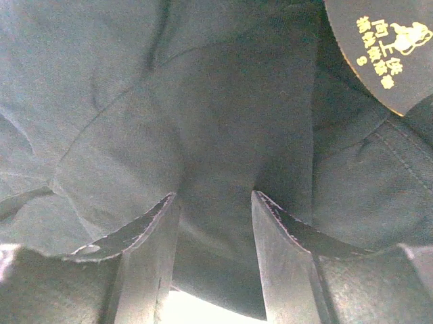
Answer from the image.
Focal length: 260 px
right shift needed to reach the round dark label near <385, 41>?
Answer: Yes.
